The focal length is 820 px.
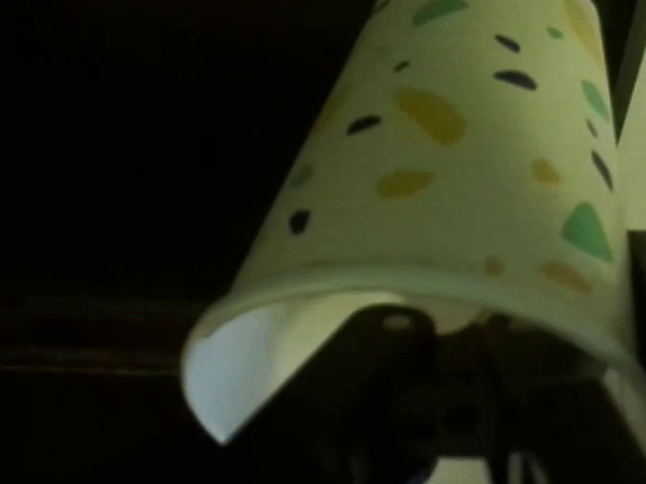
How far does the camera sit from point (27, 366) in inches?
14.22

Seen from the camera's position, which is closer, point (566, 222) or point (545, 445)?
point (545, 445)

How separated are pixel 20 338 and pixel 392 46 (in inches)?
9.26

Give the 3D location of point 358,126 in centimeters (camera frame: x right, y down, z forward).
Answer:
(0.7, -2.2, 15.4)

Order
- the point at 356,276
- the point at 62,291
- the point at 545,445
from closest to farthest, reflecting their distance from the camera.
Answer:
the point at 545,445
the point at 356,276
the point at 62,291

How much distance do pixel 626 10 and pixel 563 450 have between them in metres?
0.194

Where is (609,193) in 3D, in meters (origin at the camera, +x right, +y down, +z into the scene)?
(0.055, -0.009, 0.152)

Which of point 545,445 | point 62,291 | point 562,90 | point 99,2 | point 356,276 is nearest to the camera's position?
point 545,445

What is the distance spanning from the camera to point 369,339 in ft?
0.403

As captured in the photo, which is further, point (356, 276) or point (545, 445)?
point (356, 276)

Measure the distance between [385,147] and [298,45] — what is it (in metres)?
0.125

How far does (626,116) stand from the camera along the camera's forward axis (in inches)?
9.85

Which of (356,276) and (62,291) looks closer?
(356,276)

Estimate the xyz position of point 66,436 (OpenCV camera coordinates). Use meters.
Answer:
(-0.107, 0.083, 0.387)

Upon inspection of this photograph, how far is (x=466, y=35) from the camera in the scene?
0.169 m

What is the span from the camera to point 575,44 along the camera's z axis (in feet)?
0.596

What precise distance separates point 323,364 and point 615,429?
0.141 feet

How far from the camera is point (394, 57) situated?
0.170 m

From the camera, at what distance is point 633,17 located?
241 mm

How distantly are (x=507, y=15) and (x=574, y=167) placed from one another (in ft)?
0.156

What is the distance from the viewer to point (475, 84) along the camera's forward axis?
0.508ft

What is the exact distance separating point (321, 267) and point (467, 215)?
0.025 meters

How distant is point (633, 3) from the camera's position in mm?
241
